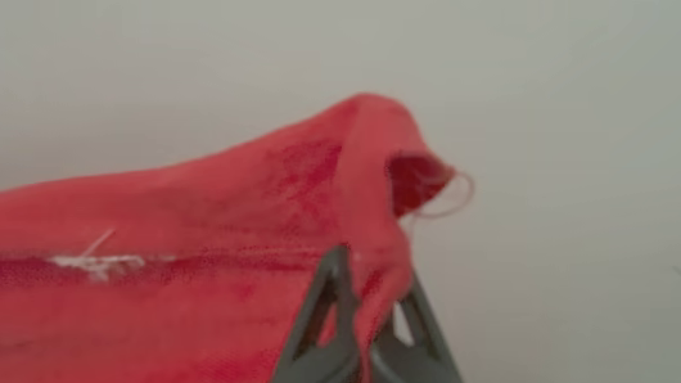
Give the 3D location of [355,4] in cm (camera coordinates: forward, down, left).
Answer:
(23.4, -6.9, -0.6)

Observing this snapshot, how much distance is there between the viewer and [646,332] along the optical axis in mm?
293

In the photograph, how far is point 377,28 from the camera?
237 mm

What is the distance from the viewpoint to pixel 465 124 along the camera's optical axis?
9.89 inches

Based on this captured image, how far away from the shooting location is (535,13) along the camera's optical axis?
22.3cm

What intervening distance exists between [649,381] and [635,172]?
0.129m

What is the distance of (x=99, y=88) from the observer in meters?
0.275

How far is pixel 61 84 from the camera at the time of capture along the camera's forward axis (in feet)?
0.910

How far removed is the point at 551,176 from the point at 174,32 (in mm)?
163

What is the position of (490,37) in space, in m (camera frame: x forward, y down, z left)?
(0.230, -0.056, -0.055)

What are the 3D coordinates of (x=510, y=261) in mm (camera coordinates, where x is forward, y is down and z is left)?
(285, 32, -79)

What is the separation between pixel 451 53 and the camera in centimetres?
23.6

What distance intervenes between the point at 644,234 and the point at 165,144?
21.3 centimetres

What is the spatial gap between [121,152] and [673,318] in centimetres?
26.8

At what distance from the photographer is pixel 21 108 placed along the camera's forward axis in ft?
0.950

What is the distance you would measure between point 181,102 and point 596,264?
0.196 m

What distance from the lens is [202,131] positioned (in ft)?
0.909
